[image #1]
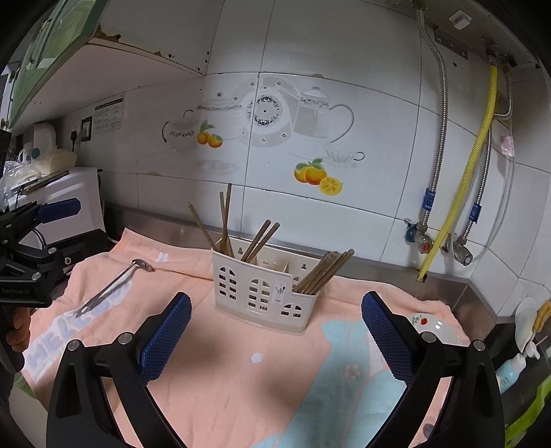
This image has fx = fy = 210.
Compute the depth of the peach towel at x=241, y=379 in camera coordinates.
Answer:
0.276 meters
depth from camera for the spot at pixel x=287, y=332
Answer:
0.378 meters
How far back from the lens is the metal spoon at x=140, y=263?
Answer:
0.438 meters
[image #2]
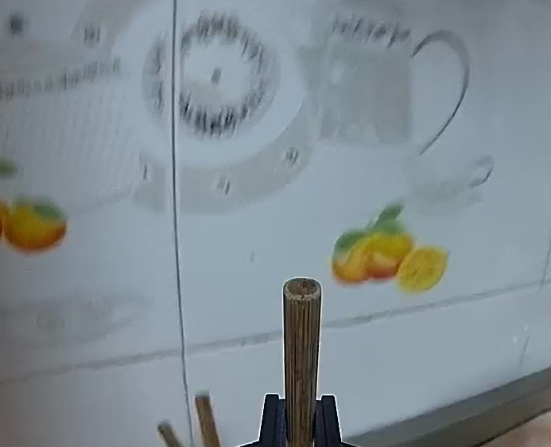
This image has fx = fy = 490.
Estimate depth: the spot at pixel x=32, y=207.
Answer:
0.235 meters
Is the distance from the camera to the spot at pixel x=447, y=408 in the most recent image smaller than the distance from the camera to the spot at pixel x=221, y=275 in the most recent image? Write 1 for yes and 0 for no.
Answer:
0
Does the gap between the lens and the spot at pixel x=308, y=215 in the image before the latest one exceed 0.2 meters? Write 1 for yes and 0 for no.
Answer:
1
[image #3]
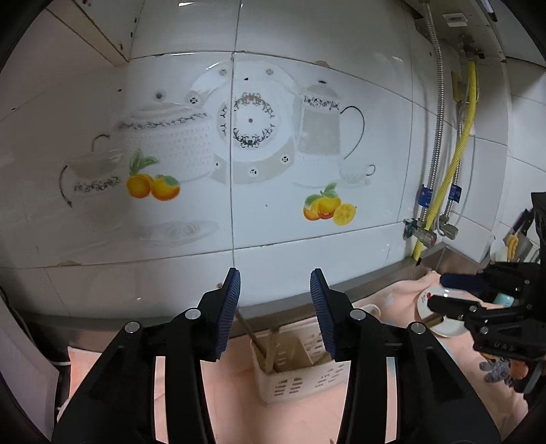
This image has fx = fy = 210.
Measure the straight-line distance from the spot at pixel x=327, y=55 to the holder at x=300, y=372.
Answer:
0.398 meters
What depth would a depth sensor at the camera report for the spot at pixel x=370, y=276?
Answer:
0.401 meters
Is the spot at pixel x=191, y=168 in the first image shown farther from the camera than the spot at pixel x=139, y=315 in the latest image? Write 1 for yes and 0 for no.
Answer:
1
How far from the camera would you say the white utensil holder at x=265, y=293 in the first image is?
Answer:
0.348 meters
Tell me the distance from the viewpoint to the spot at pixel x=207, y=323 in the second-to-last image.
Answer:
0.293 meters
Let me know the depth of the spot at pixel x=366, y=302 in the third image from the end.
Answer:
0.106 meters
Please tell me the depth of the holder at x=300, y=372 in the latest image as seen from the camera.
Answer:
0.194 meters
